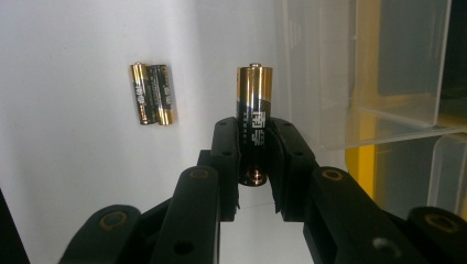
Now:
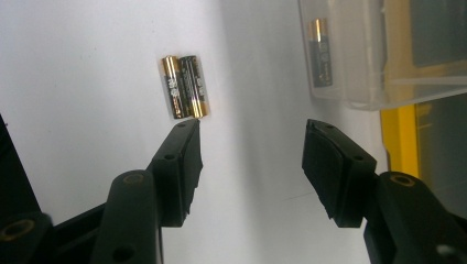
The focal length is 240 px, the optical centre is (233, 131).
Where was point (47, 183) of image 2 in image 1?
[9, 175]
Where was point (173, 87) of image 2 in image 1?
[140, 94]
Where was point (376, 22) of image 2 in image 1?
[349, 47]
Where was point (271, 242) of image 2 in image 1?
[229, 247]
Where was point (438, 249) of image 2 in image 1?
on the gripper
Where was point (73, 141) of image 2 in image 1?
[38, 137]
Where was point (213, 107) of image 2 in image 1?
[180, 115]
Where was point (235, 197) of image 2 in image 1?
hidden
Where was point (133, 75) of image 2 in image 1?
[102, 77]
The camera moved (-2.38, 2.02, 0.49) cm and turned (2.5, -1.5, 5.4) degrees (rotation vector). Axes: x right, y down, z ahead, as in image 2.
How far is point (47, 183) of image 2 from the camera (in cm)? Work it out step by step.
Match in image 1: (9, 175)
Lens distortion: small
Without the rotation = (9, 175) rotated by (-2.5, 1.5, -5.4) degrees = (24, 205)
Parallax in x = 24 − 47 = -23 px
Pixels from centre = 24 − 233 = -209 px
Depth = (focal length × move right − pixels from centre × move ahead) / parallax = (240 × (-2.38) − (-209) × 0.49) / (-23) = (-571.2 − (-102.41)) / (-23) = -468.79 / (-23) = 20.4 cm
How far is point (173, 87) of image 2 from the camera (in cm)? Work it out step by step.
Match in image 1: (140, 94)
Lens distortion: small
Without the rotation = (140, 94) rotated by (-2.5, 1.5, -5.4) degrees = (145, 113)
Parallax in x = 145 − 173 = -28 px
Pixels from centre = 145 − 233 = -88 px
Depth = (focal length × move right − pixels from centre × move ahead) / parallax = (240 × (-2.38) − (-88) × 0.49) / (-28) = (-571.2 − (-43.12)) / (-28) = -528.08 / (-28) = 18.9 cm
